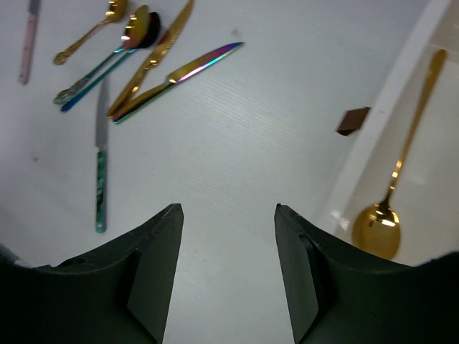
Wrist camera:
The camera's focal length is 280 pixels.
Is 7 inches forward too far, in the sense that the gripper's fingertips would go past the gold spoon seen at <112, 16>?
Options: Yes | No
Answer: No
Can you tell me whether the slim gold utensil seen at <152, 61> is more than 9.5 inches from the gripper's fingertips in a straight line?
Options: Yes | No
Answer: Yes
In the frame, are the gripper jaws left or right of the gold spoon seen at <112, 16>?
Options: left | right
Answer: right
